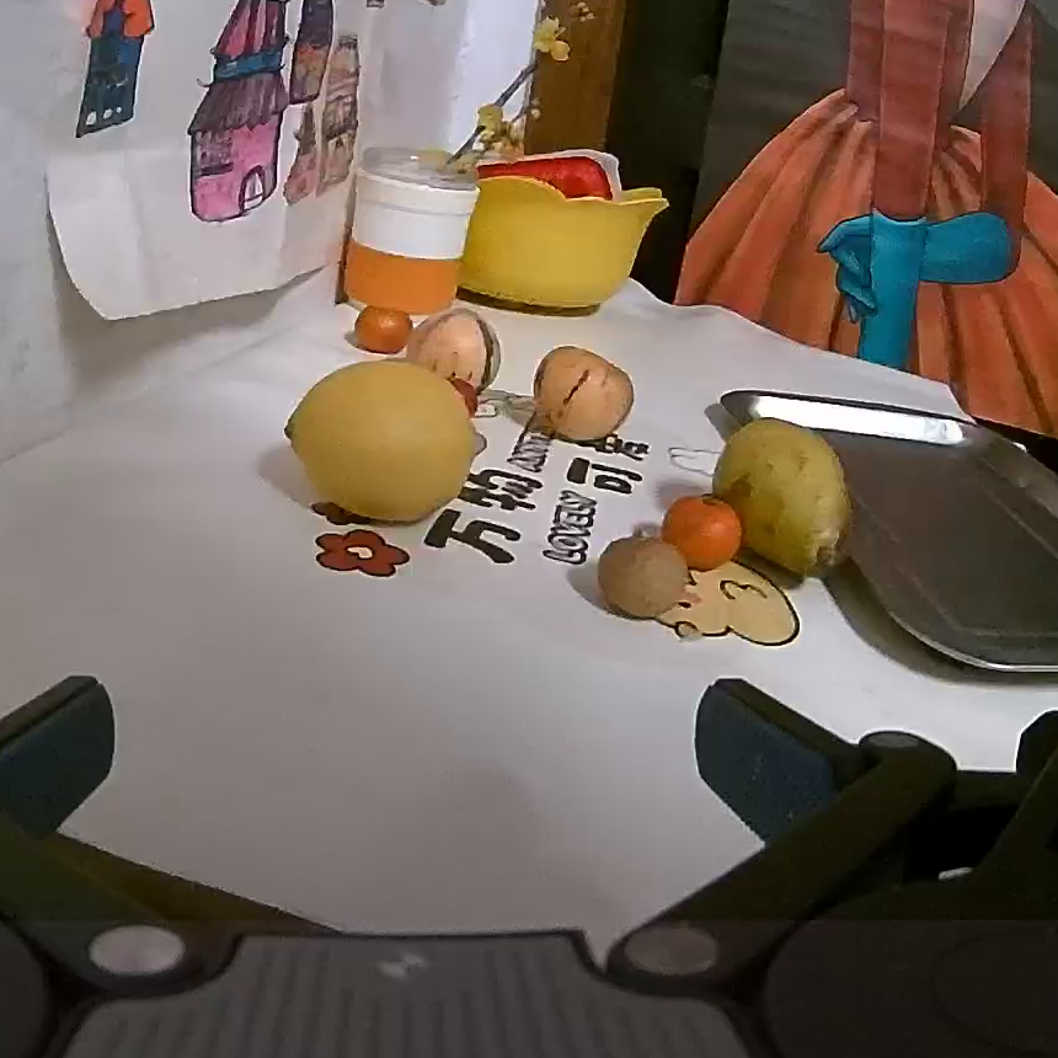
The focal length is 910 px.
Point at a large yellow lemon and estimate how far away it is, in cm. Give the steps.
Pixel: (379, 436)
Endpoints: (312, 481), (462, 398)
Span in the image = √((462 − 312)² + (481 − 398)²) = 171 px
Actual span ≈ 5.9 cm
Depth = focal length × actual span ÷ span in the image = 910 × 5.9 ÷ 171 = 31.4 cm
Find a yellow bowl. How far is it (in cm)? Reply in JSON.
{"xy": [535, 246], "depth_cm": 64.5}
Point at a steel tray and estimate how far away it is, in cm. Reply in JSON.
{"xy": [981, 552], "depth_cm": 37.0}
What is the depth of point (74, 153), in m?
0.315
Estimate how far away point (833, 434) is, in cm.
50.7
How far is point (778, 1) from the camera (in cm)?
88.6
